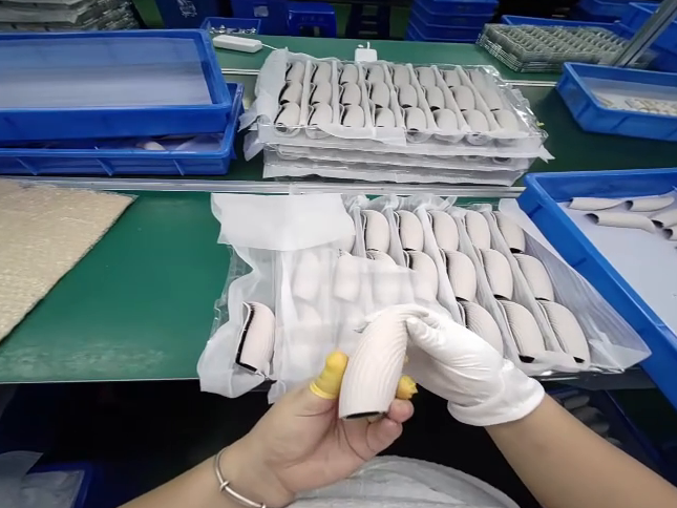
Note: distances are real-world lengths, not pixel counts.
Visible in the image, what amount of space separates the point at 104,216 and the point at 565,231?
72.1cm

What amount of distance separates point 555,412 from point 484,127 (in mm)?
558

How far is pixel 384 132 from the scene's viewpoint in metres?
0.525

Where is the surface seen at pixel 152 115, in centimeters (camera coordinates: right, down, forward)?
(-33.1, -32.5, 58.2)

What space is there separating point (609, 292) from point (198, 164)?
693mm

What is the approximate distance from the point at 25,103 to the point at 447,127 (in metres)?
0.906

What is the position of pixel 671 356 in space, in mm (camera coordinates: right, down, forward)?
(382, 157, 375)

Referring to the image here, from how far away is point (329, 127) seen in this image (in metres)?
0.527

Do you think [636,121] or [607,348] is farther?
[636,121]

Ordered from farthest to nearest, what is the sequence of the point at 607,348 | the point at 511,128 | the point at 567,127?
the point at 567,127 > the point at 511,128 > the point at 607,348

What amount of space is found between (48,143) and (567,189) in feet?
3.268

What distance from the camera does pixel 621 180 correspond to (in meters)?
0.640

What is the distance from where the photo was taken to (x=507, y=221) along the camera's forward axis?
544mm

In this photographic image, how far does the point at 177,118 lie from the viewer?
1.954 ft

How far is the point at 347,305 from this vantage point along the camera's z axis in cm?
42.2

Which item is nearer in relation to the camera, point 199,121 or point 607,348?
point 607,348

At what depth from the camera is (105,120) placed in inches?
22.24

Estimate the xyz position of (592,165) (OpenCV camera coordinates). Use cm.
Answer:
(80.8, -37.1, 105.1)

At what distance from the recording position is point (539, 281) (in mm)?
469

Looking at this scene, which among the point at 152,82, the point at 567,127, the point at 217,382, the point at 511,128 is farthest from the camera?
the point at 567,127

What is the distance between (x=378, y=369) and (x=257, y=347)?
0.661ft

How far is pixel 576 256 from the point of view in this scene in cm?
48.1
